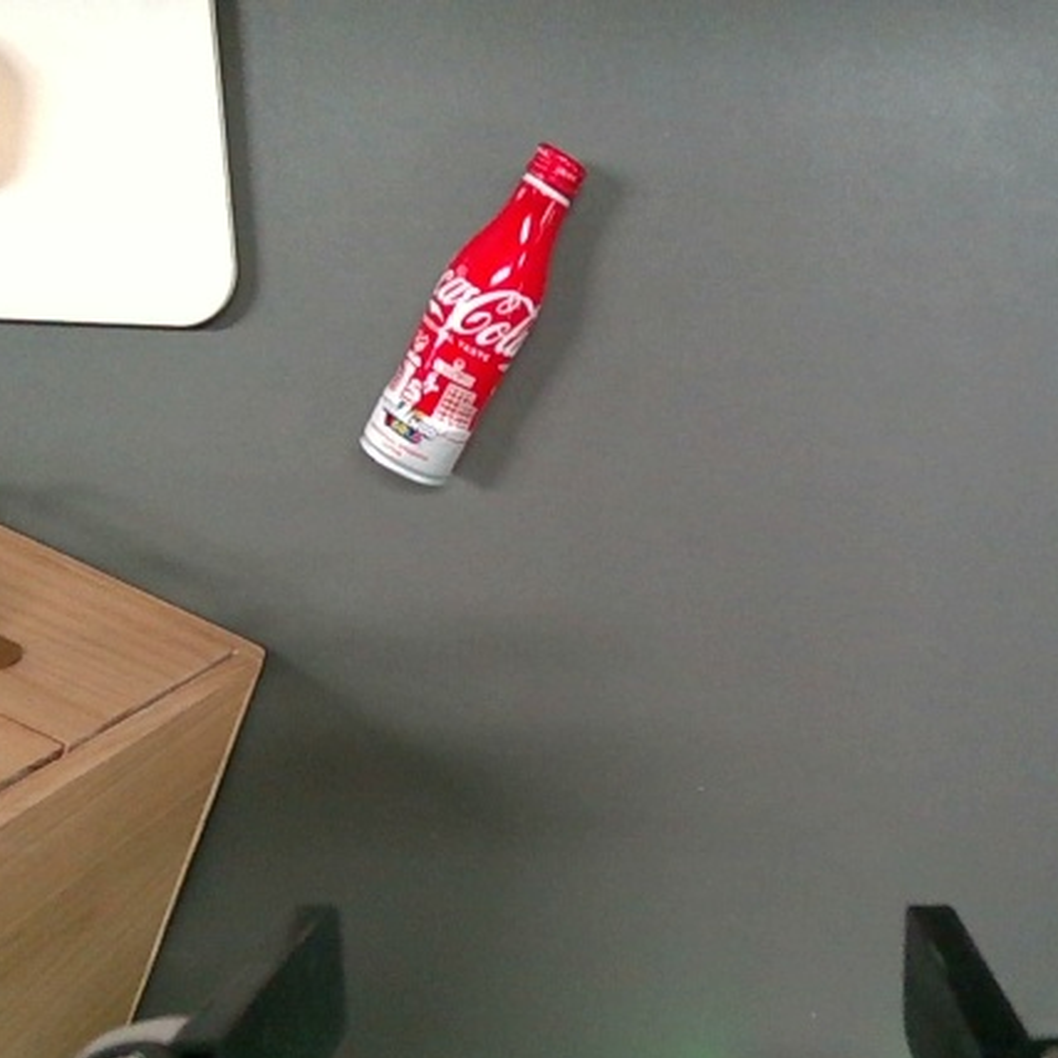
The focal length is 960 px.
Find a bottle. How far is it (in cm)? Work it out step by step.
Position in the image: (469, 315)
Endpoints: (399, 473), (563, 151)
Apparent size = √((563 − 399)² + (473 − 151)²) = 361 px
Real size ≈ 18.6 cm
Distance from the camera = focal length × real size / apparent size = 960 × 18.6 / 361 = 49.5 cm
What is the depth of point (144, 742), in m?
0.47
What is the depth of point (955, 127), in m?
0.49
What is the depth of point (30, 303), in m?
0.55
